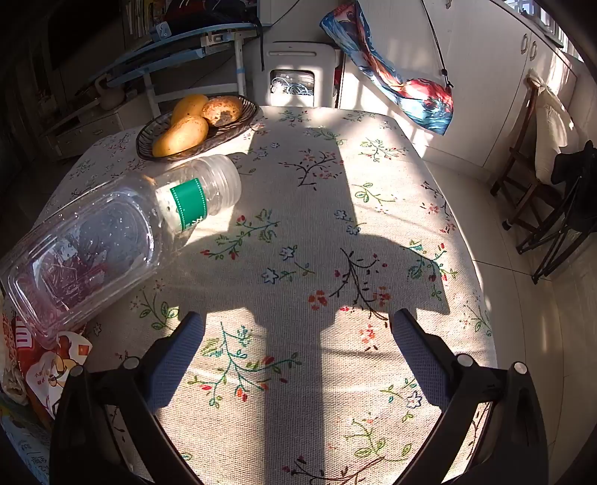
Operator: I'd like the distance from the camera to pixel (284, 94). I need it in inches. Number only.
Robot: 33.9
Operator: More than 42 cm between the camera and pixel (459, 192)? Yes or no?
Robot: yes
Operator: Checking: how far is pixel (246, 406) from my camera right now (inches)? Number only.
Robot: 3.3
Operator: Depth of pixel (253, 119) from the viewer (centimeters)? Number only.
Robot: 21.9
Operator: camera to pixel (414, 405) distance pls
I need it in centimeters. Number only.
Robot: 8.2
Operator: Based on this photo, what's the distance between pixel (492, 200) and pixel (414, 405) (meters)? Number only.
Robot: 1.245
